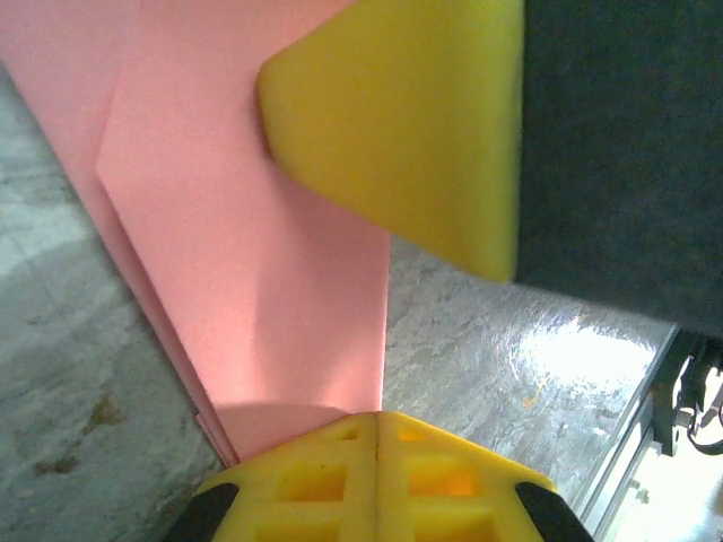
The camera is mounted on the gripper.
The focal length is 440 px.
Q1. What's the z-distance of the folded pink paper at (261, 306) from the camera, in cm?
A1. 7.1 cm

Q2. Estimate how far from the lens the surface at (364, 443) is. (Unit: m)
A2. 0.076 m

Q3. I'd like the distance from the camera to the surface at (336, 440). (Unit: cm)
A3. 7.7 cm

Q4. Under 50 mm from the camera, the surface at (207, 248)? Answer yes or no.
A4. no

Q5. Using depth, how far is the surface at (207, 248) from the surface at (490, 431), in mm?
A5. 104 mm

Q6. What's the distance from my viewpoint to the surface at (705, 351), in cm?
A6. 29.1 cm

